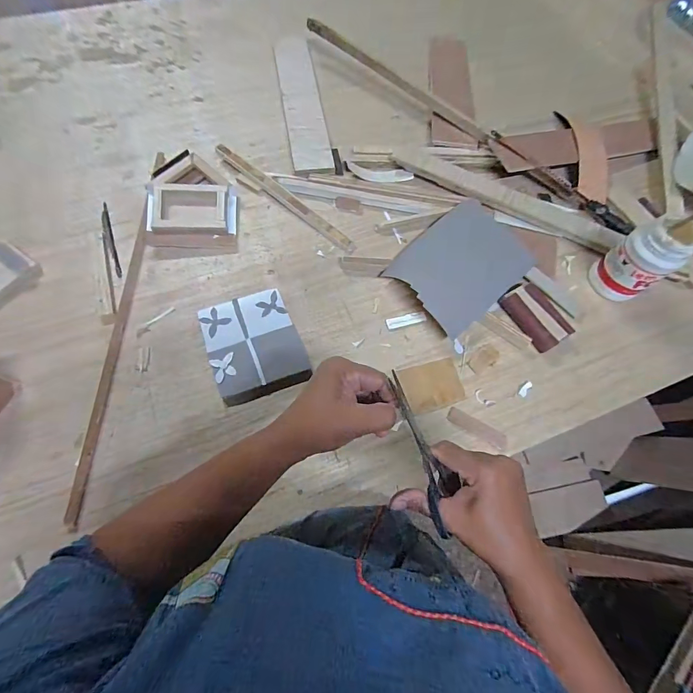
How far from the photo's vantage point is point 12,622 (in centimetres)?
21.3

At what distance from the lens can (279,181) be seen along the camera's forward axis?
619 mm

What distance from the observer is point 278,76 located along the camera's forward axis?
28.52 inches

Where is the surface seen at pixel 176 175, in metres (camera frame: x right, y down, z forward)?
(-0.284, -0.286, 0.584)

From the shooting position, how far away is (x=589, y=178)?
0.679m

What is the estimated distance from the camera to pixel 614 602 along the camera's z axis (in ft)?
3.576

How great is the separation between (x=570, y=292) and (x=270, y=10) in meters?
0.904

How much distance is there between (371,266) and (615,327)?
405 mm

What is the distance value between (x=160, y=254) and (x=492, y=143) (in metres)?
0.607

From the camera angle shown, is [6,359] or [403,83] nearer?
[6,359]

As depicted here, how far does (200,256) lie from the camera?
0.567m

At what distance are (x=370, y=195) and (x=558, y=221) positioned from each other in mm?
330

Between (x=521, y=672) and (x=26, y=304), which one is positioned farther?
(x=26, y=304)

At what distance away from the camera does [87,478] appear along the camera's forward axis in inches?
16.74

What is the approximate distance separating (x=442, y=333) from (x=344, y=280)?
17.2cm

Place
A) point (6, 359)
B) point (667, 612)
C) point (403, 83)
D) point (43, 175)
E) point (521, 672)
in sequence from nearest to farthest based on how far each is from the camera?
point (521, 672), point (6, 359), point (43, 175), point (403, 83), point (667, 612)

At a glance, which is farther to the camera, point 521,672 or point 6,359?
point 6,359

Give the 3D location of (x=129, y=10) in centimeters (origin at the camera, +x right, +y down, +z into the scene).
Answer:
(-49.3, -76.1, 78.3)

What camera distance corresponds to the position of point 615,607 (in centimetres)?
108.5

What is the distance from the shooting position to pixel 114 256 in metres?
0.549

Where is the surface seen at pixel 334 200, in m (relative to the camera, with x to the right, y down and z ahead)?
(-0.021, -0.261, 0.630)

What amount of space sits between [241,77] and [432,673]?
96.1 centimetres

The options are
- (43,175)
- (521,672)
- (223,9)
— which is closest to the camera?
(521,672)
